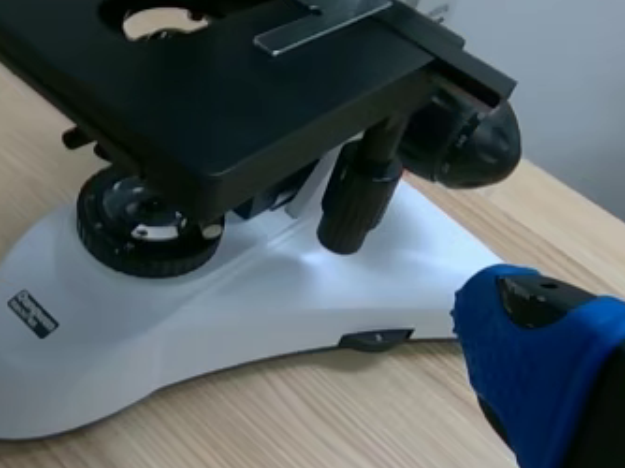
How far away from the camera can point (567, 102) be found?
1.449m

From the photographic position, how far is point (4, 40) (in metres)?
0.218

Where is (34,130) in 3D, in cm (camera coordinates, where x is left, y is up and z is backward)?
(18.1, 6.8, -46.6)

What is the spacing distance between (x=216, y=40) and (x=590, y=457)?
185mm

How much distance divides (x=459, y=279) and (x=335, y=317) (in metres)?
0.077

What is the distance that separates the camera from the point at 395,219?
0.403 m

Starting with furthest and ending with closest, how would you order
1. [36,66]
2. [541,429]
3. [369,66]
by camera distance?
[369,66]
[36,66]
[541,429]

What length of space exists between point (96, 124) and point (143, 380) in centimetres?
15.0

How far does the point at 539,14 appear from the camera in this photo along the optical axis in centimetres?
138.1

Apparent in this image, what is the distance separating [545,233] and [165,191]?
1.294 feet

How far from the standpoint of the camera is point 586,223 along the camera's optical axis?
0.560 metres

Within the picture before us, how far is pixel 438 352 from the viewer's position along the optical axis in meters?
0.425

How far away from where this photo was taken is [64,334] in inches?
11.65

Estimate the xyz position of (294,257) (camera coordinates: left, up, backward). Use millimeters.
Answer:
(9, -12, -354)

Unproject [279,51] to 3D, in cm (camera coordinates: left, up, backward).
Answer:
(1.1, 6.0, -24.3)

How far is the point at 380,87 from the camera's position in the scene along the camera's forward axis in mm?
246

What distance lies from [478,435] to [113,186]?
0.229 metres

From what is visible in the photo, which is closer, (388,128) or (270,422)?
(388,128)

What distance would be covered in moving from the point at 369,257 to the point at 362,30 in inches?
5.56

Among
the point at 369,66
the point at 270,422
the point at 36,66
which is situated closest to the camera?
the point at 36,66

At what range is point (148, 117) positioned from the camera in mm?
205

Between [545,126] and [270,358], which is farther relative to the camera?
[545,126]

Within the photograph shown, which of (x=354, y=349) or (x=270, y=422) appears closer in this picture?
(x=270, y=422)
